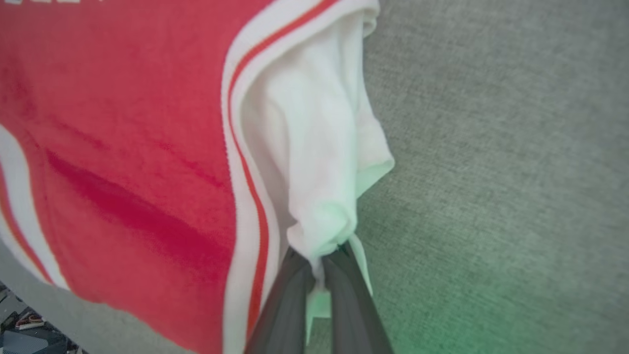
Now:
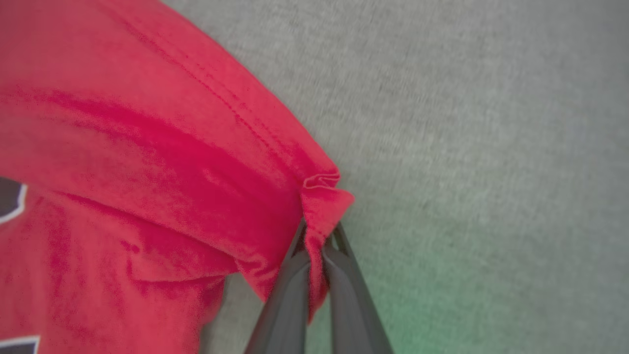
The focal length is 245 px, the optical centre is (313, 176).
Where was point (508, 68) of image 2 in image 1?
out of view
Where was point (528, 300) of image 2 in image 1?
out of view
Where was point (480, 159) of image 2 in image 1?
out of view
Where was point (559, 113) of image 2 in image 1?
out of view
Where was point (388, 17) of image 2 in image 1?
out of view
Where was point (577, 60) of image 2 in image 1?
out of view
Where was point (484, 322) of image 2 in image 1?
out of view
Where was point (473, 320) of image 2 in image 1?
out of view
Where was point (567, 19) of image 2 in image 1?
out of view
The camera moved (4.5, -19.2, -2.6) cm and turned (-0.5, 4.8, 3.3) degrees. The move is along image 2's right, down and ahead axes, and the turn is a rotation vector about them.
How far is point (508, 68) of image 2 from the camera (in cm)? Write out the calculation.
In image 1: out of view, so can't triangulate
Depth ≈ 11.8 cm
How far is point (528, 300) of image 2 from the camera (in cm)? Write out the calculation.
In image 1: out of view, so can't triangulate
Depth ≈ 10.6 cm
